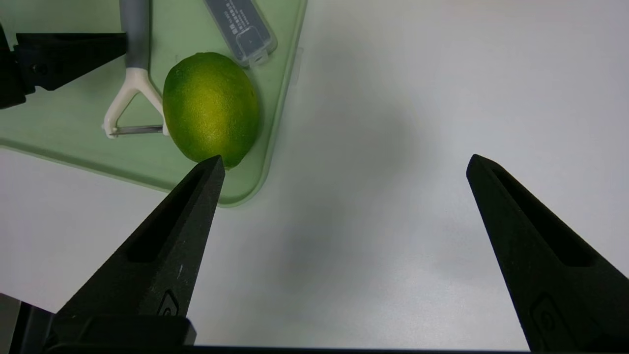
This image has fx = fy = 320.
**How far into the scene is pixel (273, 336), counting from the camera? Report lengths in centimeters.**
The camera is 25.8 centimeters from pixel (273, 336).

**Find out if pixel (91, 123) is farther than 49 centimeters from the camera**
no

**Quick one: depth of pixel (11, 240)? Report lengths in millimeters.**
Approximately 312 millimeters.

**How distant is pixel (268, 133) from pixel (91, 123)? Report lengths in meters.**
Close to 0.174 meters.

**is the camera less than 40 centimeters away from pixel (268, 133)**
yes

